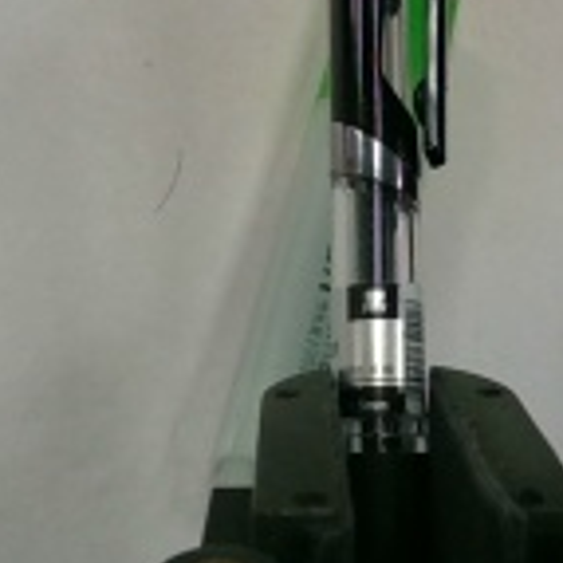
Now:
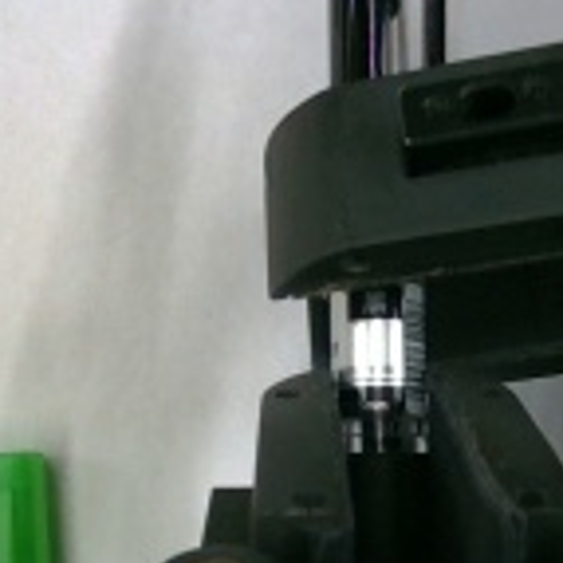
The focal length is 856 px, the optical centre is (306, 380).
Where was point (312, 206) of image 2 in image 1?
moved
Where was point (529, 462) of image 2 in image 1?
on the gripper
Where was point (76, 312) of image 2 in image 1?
out of view
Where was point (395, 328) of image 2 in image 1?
moved
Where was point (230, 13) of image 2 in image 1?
out of view
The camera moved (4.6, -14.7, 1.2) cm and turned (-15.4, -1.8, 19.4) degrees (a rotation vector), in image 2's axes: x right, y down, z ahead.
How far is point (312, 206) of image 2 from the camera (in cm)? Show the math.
Match in image 1: it moved, so can't triangulate
Depth: about 7.7 cm
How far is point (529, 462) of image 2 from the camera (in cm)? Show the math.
Match in image 1: it moves with the camera, so can't triangulate
Depth: about 7.7 cm
